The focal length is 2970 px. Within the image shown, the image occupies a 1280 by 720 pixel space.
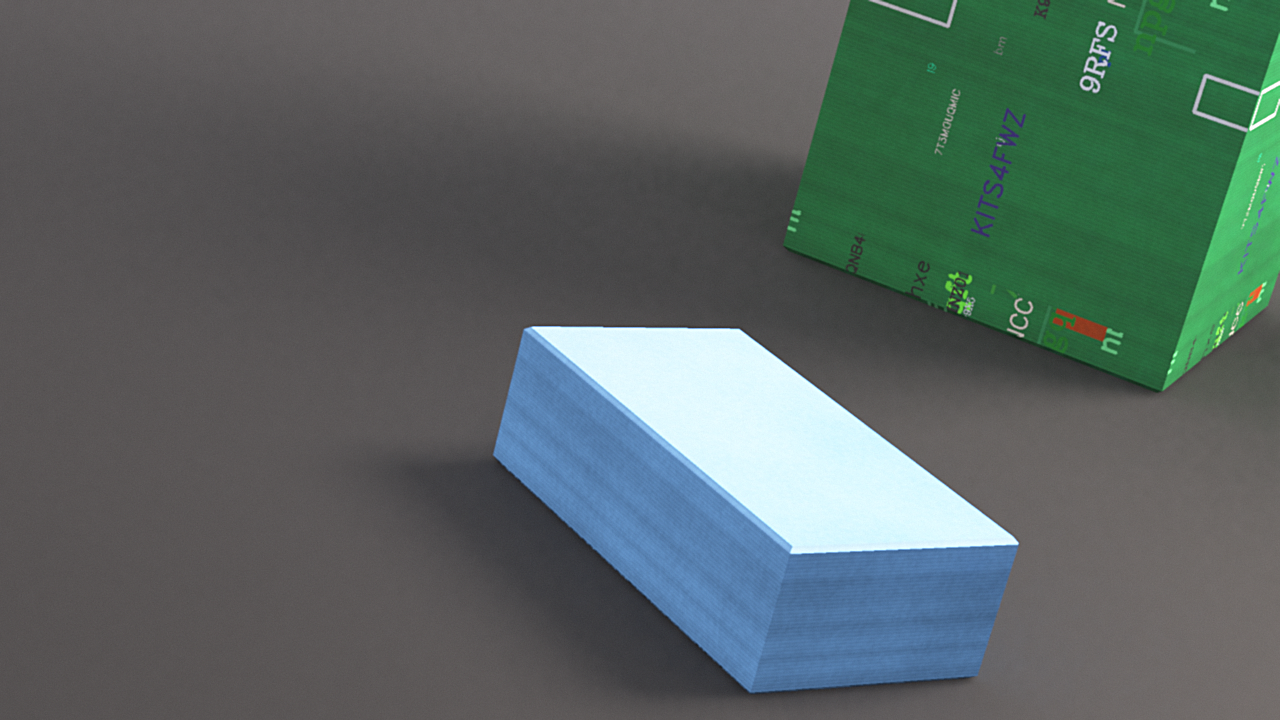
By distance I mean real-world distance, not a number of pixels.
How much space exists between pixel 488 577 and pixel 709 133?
21.5 cm

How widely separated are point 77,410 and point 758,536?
8.9cm

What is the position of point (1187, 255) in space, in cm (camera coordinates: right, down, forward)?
(8.5, -1.6, 46.3)

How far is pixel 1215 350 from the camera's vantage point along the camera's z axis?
50.0cm

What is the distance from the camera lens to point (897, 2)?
1.558 ft

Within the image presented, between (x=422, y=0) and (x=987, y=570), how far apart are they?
27.3cm

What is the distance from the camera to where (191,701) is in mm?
303

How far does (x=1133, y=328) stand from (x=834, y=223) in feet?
0.173

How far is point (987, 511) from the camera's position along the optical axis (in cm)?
40.6

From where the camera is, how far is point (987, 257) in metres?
0.478

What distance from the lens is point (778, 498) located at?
1.119 feet

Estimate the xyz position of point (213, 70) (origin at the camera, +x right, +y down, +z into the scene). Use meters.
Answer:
(-0.073, -0.050, 0.510)

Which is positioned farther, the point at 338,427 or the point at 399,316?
the point at 399,316

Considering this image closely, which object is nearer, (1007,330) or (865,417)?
(865,417)

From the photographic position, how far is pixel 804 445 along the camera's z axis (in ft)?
1.177

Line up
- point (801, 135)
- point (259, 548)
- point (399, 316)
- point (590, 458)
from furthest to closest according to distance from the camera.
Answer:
point (801, 135), point (399, 316), point (590, 458), point (259, 548)

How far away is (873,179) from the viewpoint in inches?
19.02
